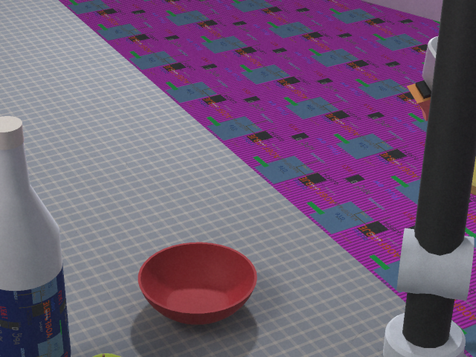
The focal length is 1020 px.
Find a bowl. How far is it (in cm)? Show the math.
Pixel: (197, 282)
Edges: (138, 283), (255, 283)
Apparent size = 255 − 138 = 117 px
Physical size ≈ 12.8 cm
Distance = focal length × physical size ÷ apparent size = 1020 × 12.8 ÷ 117 = 111.6 cm
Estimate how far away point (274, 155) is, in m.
2.984
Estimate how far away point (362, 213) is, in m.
2.719
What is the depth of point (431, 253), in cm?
98.5
